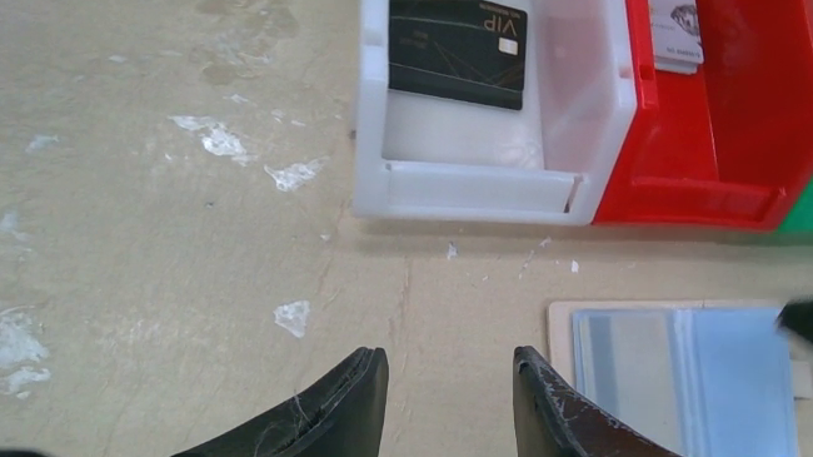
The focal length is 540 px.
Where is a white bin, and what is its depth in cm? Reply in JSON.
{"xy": [539, 185], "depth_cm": 25.5}
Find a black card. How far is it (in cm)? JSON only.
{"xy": [458, 35], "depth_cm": 30.0}
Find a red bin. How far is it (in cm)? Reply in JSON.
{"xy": [734, 127], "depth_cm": 32.7}
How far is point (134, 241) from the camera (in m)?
0.238
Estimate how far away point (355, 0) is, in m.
0.292
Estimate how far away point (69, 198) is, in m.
0.234
